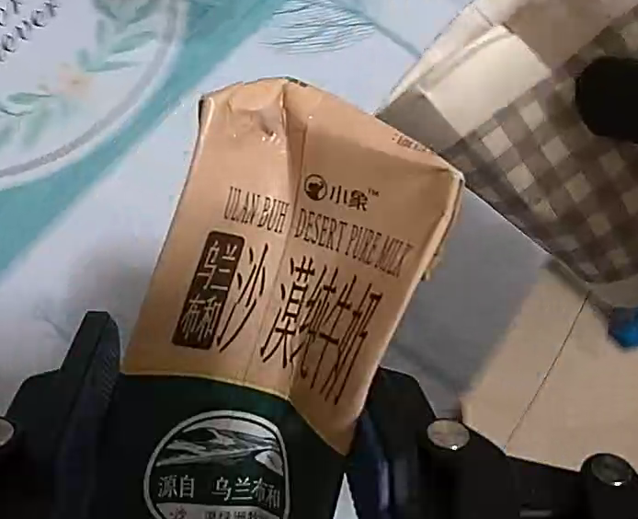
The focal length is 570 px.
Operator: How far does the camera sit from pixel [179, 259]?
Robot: Pixel [179, 259] has a depth from the camera of 96 mm.
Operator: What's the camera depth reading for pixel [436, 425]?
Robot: The estimated depth of pixel [436, 425] from the camera is 86 mm.
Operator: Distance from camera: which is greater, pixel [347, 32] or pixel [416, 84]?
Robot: In this photo, of pixel [347, 32] and pixel [416, 84], the more distant one is pixel [347, 32].
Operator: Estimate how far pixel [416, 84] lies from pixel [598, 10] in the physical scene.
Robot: The estimated distance from pixel [416, 84] to pixel [598, 10] is 50 mm.
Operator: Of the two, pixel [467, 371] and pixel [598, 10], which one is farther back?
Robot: Of pixel [467, 371] and pixel [598, 10], the one sitting further away is pixel [467, 371].
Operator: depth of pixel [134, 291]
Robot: The z-distance from the camera to pixel [134, 291] is 221 mm.
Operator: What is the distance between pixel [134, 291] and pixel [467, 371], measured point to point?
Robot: The estimated distance from pixel [467, 371] to pixel [134, 291] is 144 mm.
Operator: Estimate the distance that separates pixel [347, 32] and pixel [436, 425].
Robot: Taking depth into account, pixel [347, 32] and pixel [436, 425] are 231 mm apart.
